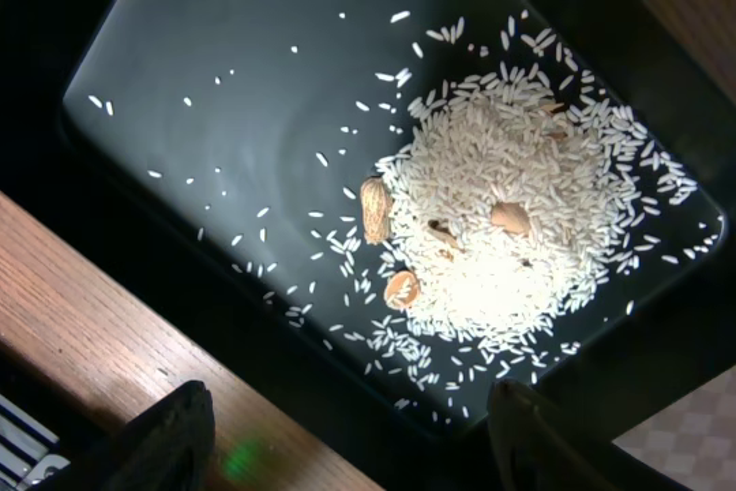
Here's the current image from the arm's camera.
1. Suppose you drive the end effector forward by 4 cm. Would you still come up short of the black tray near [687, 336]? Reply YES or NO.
YES.
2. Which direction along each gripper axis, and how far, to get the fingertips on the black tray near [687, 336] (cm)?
13.6 cm right, then 3.7 cm down, then 7.0 cm forward.
